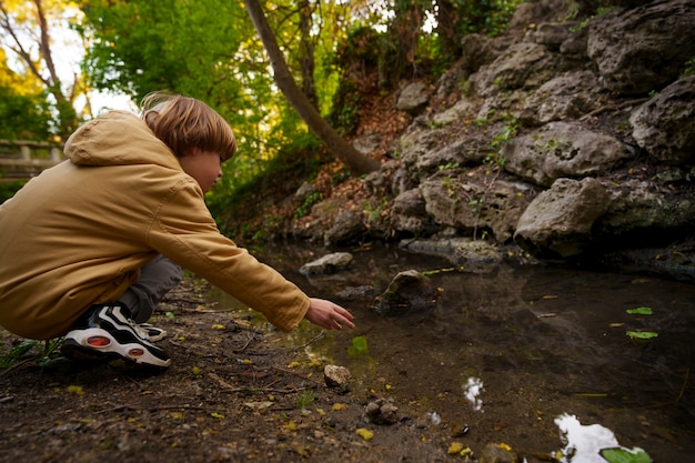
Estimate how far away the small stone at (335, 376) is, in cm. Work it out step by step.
Edge pixels: (339, 365), (339, 391)
Actual span ≈ 13.0 cm
Span in the image = 391 − 365 = 26 px
Focal length ≈ 400 px
Distance from the camera = focal length × actual span / span in the image = 400 × 13.0 / 26 = 200.0 cm
